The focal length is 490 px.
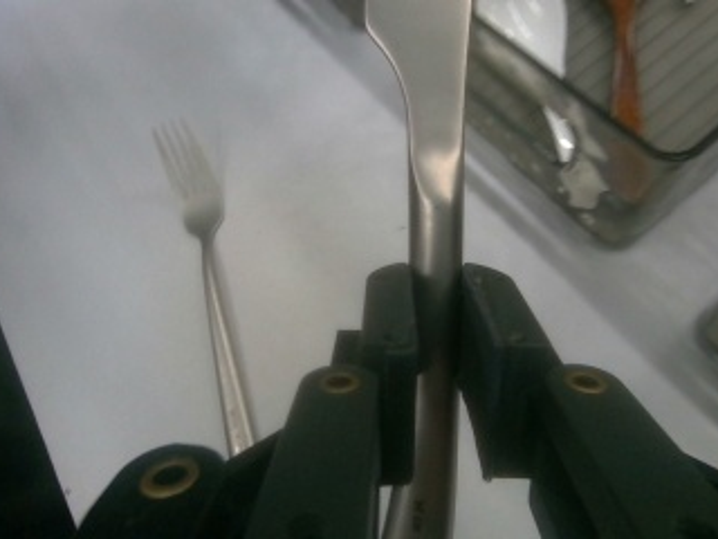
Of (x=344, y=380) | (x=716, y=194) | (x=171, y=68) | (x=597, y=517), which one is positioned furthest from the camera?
(x=171, y=68)

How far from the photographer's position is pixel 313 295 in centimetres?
23.7

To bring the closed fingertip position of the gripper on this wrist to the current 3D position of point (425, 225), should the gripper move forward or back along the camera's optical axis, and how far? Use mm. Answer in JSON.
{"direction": "back", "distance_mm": 26}

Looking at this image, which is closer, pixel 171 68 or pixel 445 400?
pixel 445 400

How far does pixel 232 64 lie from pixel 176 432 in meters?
0.215

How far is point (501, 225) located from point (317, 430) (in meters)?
0.186

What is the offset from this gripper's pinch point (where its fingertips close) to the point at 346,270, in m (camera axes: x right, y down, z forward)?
(-0.022, -0.006, 0.126)

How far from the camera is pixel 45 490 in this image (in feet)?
0.903

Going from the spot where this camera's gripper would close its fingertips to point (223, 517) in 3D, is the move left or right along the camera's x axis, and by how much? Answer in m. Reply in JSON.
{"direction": "left", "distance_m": 0.032}

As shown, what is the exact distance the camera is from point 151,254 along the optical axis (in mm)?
269

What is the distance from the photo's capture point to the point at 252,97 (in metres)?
0.291

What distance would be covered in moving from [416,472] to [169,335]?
0.627 feet

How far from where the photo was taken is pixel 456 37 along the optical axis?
85 millimetres

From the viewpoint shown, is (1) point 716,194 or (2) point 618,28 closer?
(1) point 716,194

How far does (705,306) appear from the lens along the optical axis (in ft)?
0.632

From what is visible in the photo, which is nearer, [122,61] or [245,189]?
[245,189]

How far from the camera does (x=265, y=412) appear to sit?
0.223 meters

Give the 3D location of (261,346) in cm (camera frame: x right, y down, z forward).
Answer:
(-4.6, 3.7, 23.5)

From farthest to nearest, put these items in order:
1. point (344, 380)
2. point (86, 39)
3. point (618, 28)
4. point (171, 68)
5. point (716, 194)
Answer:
point (86, 39) > point (171, 68) > point (618, 28) > point (716, 194) > point (344, 380)

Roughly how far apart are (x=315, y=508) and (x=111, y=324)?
9.67 inches

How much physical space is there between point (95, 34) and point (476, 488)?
14.48 inches

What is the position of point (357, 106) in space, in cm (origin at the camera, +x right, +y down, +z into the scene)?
(0.0, -9.0, 27.1)

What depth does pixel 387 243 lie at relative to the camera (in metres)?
0.238

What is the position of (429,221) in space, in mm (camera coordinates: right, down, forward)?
(13, -8, 85)

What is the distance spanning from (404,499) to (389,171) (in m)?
0.187

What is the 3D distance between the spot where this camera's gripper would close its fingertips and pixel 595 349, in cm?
12.3

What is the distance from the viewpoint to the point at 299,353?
0.751ft
